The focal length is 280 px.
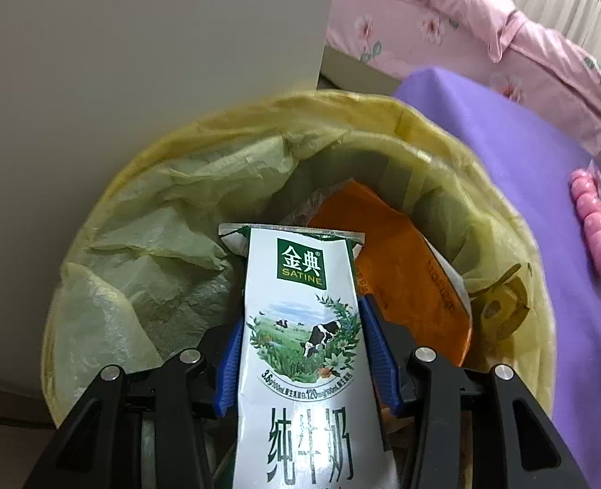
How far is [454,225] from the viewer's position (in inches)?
4.94

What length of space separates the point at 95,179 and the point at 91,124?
1.15 inches

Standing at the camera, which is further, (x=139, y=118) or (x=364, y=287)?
(x=364, y=287)

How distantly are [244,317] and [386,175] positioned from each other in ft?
0.339

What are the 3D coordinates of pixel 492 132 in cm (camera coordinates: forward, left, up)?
(20.6, -18.6, 10.8)

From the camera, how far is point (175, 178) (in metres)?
0.115

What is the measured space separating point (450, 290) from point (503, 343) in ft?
0.119

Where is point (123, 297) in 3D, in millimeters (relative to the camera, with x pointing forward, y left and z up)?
(98, 74, -23)

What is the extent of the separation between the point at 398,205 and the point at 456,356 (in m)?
0.088

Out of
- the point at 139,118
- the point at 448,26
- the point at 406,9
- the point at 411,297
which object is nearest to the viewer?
the point at 139,118

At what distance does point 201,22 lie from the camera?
0.076 meters

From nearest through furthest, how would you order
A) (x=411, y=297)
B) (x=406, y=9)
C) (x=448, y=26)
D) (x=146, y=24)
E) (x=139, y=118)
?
1. (x=146, y=24)
2. (x=139, y=118)
3. (x=411, y=297)
4. (x=448, y=26)
5. (x=406, y=9)

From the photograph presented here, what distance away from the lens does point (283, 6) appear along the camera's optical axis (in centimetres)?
8.6

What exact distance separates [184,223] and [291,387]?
90 millimetres

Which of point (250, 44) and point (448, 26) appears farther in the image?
point (448, 26)

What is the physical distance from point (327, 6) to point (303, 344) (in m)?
0.148

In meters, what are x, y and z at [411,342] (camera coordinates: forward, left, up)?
(0.088, -0.039, -0.035)

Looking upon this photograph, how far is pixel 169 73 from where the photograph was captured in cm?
8.7

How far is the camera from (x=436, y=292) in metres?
0.110

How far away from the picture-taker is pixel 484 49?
45.8cm

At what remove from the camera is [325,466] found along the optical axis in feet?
0.223

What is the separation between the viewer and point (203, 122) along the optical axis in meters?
0.117

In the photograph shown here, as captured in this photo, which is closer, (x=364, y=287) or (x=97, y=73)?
(x=97, y=73)
